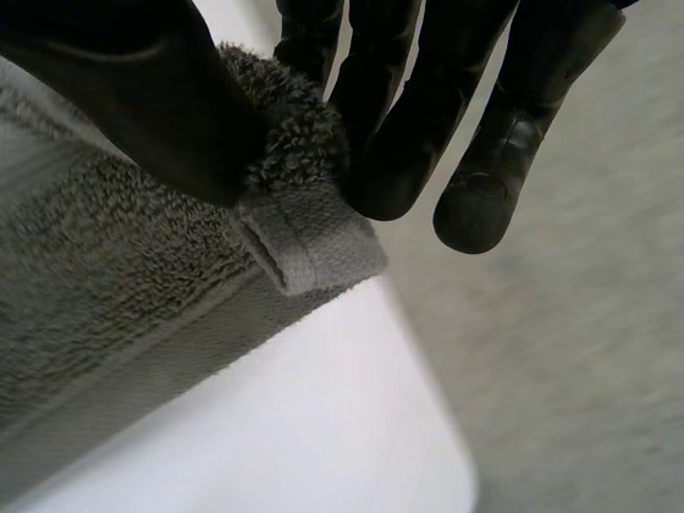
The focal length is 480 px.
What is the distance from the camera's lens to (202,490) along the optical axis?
328 mm

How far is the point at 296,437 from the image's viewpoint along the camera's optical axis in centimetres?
42.0

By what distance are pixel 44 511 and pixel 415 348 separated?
0.478 m

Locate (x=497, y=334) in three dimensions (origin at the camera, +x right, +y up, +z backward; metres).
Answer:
(0.189, -0.094, -0.595)

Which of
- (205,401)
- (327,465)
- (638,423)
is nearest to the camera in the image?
(205,401)

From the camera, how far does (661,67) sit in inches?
18.45

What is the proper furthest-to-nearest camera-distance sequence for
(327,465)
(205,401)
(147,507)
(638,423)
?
(638,423), (327,465), (205,401), (147,507)

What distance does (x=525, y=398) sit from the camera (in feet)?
1.950

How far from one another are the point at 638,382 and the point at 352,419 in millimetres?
313

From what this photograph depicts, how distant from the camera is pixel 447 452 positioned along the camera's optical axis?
62.3 centimetres

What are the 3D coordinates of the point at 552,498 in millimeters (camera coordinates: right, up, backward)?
(260, -299, -605)

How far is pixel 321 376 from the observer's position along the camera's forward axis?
484 millimetres

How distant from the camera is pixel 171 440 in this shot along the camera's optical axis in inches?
12.80

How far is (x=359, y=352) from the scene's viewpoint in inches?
22.00

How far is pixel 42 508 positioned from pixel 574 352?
0.525 meters

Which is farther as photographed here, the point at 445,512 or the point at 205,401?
the point at 445,512

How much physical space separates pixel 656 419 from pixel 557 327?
135 millimetres

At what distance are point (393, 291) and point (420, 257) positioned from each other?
6.2 cm

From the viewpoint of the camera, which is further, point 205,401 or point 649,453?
point 649,453

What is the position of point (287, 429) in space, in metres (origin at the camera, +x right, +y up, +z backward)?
(-0.047, -0.150, -0.416)

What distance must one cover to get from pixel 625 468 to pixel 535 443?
0.095m

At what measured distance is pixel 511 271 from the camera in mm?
573

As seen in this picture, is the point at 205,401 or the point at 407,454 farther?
the point at 407,454
